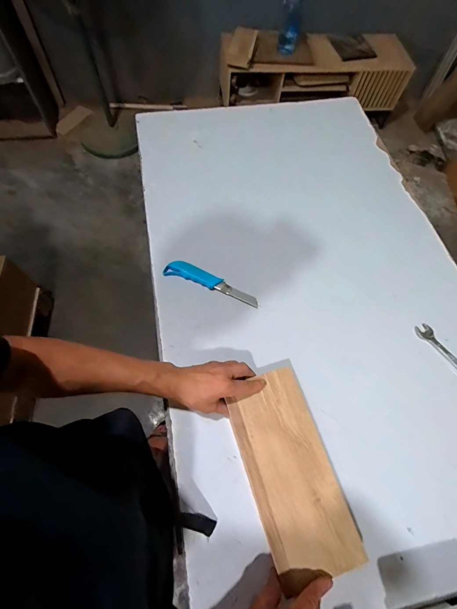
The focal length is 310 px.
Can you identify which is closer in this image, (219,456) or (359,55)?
(219,456)

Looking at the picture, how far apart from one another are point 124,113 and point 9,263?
132.4 centimetres

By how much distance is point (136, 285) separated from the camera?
1816 mm

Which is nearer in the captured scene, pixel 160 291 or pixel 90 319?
pixel 160 291

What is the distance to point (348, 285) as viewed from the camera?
2.295 feet

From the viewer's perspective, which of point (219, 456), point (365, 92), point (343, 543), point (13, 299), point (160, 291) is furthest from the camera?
point (365, 92)

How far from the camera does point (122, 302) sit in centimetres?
184.1

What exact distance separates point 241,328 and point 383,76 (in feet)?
7.31

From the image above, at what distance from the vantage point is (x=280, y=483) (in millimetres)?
481

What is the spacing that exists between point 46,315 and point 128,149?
1.30 metres

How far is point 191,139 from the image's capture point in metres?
0.85

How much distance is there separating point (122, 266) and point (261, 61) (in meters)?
1.43

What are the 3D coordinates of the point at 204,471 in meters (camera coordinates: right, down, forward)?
(-0.040, 0.282, 0.518)

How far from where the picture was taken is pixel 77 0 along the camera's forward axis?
1.34 metres

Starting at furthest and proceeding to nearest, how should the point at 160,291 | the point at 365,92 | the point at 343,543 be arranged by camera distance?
1. the point at 365,92
2. the point at 160,291
3. the point at 343,543

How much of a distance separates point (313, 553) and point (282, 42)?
2352mm

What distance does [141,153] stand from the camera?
30.66 inches

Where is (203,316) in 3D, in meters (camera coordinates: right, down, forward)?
(-0.052, 0.024, 0.640)

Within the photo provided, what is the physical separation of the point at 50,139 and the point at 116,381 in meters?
2.23

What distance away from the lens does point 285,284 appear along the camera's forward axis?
0.69 metres

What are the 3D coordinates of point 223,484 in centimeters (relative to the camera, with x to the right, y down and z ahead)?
(-0.9, 30.1, 51.2)

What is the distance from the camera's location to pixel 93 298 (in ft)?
5.92
